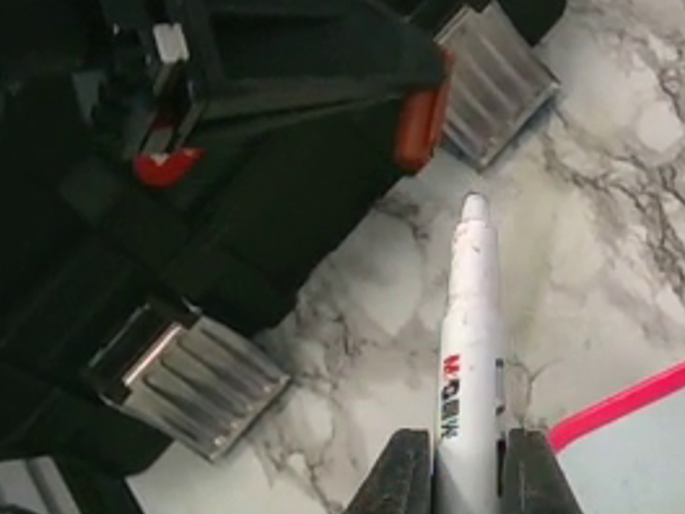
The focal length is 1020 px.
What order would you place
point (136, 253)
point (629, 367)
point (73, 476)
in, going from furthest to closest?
point (73, 476), point (136, 253), point (629, 367)

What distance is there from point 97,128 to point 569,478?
0.172 metres

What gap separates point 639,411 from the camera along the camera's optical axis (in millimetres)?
260

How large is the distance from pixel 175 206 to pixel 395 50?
219mm

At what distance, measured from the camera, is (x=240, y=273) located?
55.2 cm

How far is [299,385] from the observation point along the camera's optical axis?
22.71 inches

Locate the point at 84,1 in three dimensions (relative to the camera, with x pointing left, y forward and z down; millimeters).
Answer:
(65, 281, -65)

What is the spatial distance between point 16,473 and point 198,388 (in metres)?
0.189

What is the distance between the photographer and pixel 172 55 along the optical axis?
262 mm

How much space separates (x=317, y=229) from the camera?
589 millimetres

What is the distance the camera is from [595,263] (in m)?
0.504

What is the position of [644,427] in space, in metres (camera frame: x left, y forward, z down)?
(-0.080, 0.259, 0.045)

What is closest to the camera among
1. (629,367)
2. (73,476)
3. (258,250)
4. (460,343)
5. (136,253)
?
(460,343)

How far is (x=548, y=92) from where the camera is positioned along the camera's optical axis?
560 mm

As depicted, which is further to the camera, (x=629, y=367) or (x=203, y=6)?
(x=629, y=367)

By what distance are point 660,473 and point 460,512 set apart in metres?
0.167

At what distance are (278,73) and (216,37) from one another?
0.019m

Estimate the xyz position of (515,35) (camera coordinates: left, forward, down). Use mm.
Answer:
(-92, 540, -117)

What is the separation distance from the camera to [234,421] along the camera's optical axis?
0.570 meters

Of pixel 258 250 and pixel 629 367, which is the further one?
pixel 258 250

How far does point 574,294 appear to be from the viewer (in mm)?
503

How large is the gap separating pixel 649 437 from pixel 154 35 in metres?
0.161
